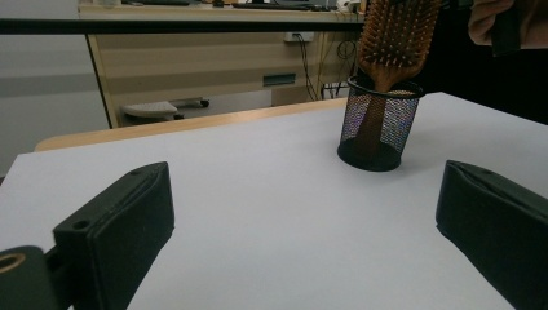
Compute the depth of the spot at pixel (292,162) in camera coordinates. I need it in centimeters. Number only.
35.6
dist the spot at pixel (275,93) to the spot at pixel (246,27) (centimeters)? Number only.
99.6
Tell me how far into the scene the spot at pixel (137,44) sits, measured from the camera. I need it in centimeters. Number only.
121.8
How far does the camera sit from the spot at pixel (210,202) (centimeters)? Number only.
28.1
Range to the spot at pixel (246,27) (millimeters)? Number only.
1105
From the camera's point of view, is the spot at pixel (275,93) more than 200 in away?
Nope
